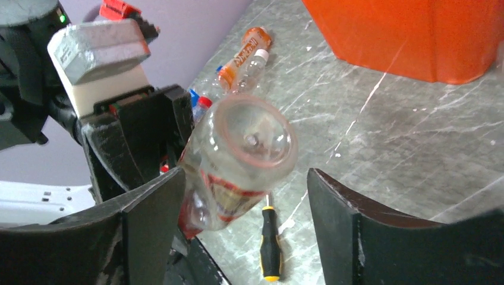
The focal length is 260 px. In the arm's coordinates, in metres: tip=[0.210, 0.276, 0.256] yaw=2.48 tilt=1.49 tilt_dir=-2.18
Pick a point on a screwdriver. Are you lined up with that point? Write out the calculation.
Screwdriver: pixel (270, 244)
Spot straight below the gripper: (246, 173)
Gap right in the picture ≈ -0.119 m, after correcting for the viewing angle (in raw pixels, the point is right of the landing spot)
Gap up in the picture ≈ 0.016 m, after correcting for the viewing angle (in raw pixels, the point is below the landing spot)
Picture right, in the arm's axes = (cos(yaw), sin(yaw)) = (cos(2.48), sin(2.48)) = (-0.789, 0.614)
Picture up, in the arm's axes = (-sin(yaw), cos(yaw)) = (-0.614, -0.789)
Move = gap right × picture right + gap up × picture up = -0.119 × (-0.789, 0.614) + 0.016 × (-0.614, -0.789) = (0.084, -0.086) m
Target = tip + move = (0.210, 0.276) + (0.084, -0.086) = (0.294, 0.190) m
Length of the move = √(0.084² + (-0.086)²) = 0.120 m
Lined up (within 0.02 m)? 0.120 ≥ 0.02, so no
